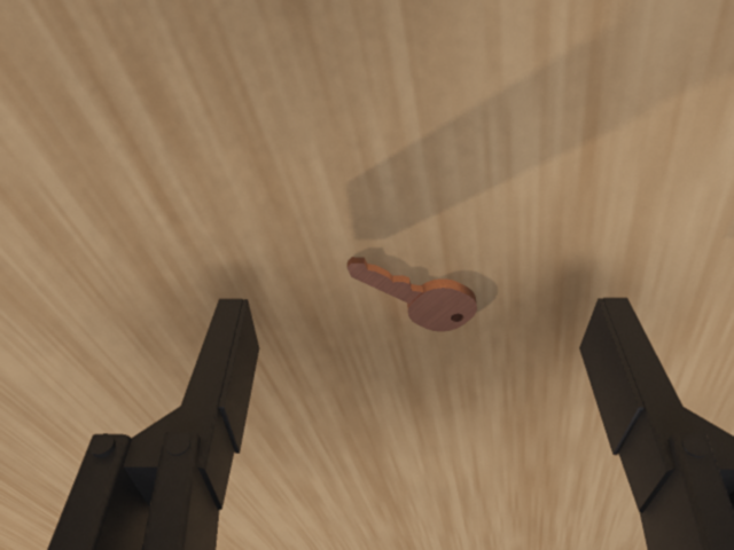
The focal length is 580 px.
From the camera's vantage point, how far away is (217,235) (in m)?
0.15

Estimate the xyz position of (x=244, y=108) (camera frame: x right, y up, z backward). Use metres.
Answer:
(-0.027, 0.037, -0.127)

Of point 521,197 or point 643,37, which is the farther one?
point 521,197

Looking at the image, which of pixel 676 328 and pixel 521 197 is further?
pixel 676 328

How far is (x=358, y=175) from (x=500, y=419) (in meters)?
0.13

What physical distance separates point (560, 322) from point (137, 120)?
0.13m

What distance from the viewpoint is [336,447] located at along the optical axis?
9.60 inches

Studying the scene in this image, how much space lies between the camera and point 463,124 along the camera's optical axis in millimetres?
129

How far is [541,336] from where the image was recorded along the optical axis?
18.5 cm

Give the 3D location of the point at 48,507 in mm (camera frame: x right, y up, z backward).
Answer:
(-164, -120, -297)

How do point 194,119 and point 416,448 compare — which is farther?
point 416,448

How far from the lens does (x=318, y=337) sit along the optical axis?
18.8cm

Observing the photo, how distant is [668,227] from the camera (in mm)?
151

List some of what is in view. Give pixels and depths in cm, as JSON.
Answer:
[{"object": "key", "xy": [422, 300], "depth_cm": 16.8}]

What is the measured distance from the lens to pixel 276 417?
22.6 centimetres

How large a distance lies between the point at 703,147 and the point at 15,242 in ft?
0.58

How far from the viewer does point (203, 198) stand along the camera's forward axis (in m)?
0.15

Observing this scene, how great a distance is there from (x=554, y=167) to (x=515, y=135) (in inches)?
0.55
